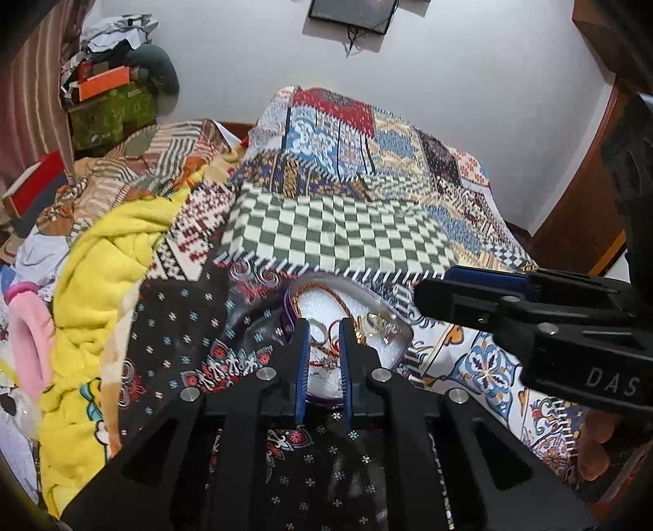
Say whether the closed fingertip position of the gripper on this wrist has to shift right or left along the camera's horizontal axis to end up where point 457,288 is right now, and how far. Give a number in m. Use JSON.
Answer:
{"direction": "right", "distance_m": 0.057}

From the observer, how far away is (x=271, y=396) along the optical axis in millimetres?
70

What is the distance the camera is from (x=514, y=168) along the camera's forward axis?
1397mm

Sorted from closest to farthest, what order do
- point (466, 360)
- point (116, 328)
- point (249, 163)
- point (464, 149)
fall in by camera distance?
point (116, 328), point (466, 360), point (249, 163), point (464, 149)

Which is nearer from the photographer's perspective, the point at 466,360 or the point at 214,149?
the point at 466,360

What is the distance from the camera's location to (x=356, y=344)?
0.330 feet

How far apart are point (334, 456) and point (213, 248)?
0.20 meters

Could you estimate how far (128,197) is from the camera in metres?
0.44

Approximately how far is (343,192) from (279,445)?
0.39m

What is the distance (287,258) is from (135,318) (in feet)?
0.50

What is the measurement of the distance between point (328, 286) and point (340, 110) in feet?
1.83

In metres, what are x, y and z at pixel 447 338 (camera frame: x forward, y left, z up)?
(0.213, -0.115, -0.072)

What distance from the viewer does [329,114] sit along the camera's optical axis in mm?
544

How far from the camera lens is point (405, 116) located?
1.24 m

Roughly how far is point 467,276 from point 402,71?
1423 mm

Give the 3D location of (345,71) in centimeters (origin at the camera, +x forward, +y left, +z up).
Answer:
(105.4, -9.4, 102.2)

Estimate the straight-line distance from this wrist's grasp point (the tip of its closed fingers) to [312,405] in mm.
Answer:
68

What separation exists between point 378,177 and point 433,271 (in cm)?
32.0

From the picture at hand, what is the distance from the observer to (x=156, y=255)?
0.21m

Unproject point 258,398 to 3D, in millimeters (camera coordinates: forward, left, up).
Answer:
(66, 21, -41)

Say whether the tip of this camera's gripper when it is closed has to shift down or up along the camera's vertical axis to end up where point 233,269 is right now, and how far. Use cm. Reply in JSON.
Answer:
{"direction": "up", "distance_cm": 2.9}

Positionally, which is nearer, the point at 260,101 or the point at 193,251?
the point at 193,251

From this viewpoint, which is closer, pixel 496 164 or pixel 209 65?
pixel 209 65

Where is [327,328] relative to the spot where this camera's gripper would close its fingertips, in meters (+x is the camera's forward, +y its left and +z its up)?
(0.046, 0.000, -0.012)

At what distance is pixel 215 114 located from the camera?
1.20m

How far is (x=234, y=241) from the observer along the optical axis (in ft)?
0.70

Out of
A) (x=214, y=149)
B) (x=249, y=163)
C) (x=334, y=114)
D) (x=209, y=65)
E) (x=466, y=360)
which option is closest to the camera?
(x=466, y=360)
